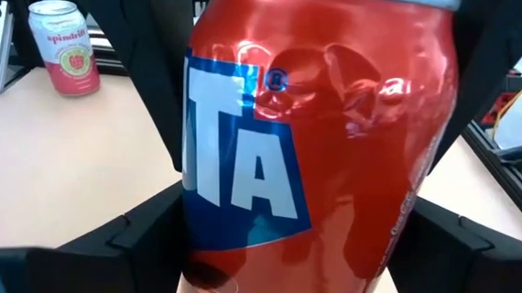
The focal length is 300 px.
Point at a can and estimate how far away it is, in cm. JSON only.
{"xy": [59, 26], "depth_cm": 38.6}
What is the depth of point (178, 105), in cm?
7.7
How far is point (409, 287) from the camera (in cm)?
8.0
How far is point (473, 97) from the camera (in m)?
0.068
